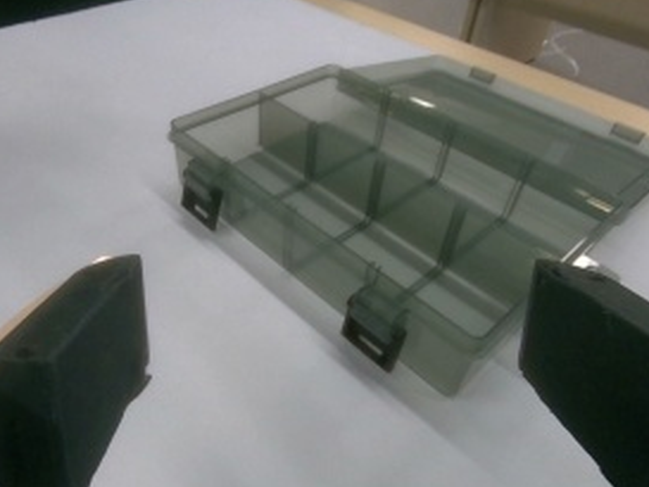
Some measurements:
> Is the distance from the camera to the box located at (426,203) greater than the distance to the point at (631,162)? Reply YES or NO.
NO
